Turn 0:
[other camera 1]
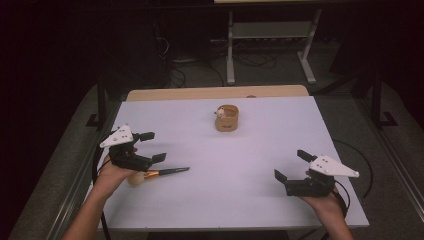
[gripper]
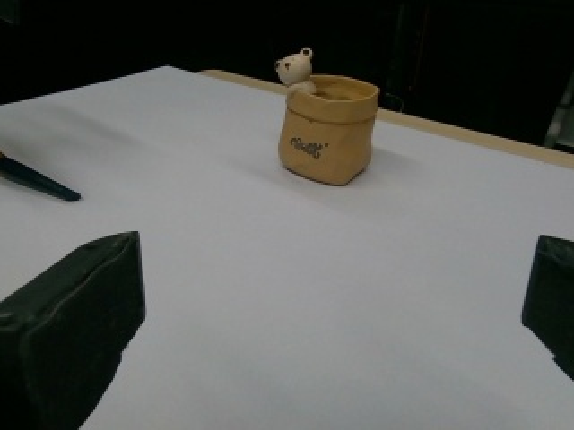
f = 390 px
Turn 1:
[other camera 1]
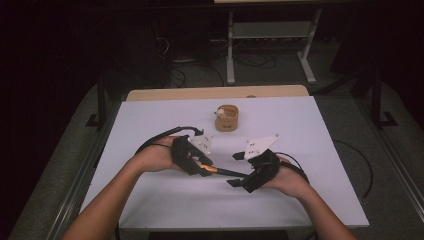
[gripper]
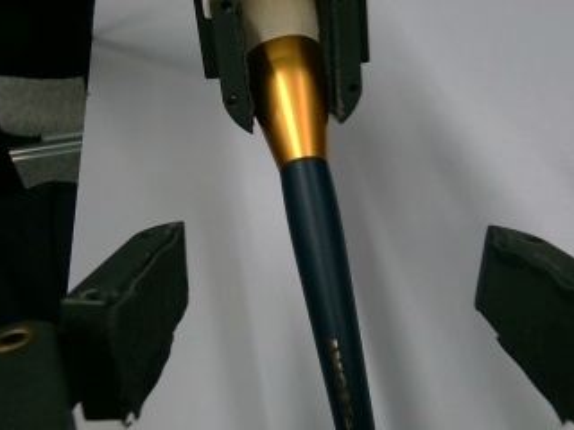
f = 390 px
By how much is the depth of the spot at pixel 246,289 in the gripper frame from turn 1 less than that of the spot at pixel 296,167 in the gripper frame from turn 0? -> 14.8 centimetres
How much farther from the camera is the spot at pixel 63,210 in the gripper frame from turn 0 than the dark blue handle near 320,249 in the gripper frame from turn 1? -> 20.6 centimetres
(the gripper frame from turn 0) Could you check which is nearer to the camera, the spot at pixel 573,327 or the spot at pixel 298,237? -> the spot at pixel 573,327
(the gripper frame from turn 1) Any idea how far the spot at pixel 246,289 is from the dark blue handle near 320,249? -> ~10.3 centimetres
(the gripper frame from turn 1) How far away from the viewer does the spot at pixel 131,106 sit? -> ~29.0 centimetres
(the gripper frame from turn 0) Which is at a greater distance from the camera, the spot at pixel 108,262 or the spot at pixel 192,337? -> the spot at pixel 192,337
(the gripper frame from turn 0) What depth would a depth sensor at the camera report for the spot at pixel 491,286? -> ~23.9 centimetres
